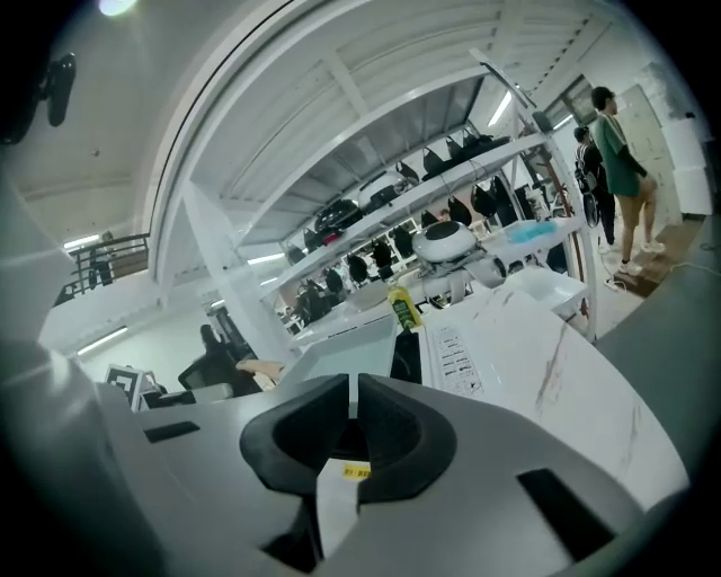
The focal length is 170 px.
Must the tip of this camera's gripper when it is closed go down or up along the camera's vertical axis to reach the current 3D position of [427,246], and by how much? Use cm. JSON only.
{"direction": "up", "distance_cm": 26.2}

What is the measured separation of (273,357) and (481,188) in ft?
6.51

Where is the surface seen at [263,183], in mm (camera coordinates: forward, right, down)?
(1919, -1312, -1431)

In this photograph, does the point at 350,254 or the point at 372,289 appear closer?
the point at 372,289

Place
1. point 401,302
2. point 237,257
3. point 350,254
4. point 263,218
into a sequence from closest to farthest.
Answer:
point 401,302
point 263,218
point 237,257
point 350,254

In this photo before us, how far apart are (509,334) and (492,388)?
19.9 centimetres

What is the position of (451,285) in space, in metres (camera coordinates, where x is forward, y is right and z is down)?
(0.673, 0.386, -0.012)

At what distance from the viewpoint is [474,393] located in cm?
13.5

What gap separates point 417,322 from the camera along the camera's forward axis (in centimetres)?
38.6

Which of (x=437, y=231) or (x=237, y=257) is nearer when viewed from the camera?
(x=437, y=231)

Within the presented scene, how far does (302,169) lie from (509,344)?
105.1 centimetres

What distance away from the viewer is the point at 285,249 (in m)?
1.63

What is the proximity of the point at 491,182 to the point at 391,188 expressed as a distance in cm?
98.0

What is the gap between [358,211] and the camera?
87.7cm

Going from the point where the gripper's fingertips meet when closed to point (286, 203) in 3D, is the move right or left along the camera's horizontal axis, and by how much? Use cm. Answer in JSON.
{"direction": "left", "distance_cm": 47.7}

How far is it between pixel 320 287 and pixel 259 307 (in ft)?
1.93

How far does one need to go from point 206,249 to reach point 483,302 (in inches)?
66.14

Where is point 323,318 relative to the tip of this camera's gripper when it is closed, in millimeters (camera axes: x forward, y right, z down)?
(1293, -295, 196)

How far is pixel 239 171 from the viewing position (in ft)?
4.93

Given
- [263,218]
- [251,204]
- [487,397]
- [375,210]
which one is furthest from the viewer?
[251,204]

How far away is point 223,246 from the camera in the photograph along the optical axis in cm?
107.3

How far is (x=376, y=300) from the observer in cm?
92.2

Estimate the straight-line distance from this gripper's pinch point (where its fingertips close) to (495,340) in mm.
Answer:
310

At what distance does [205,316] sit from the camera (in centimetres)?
364.4

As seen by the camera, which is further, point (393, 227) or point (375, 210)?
point (393, 227)

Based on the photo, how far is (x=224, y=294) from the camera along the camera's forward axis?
3.614ft

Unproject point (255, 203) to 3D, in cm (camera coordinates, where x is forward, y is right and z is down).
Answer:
(217.8, -157.3, -128.1)
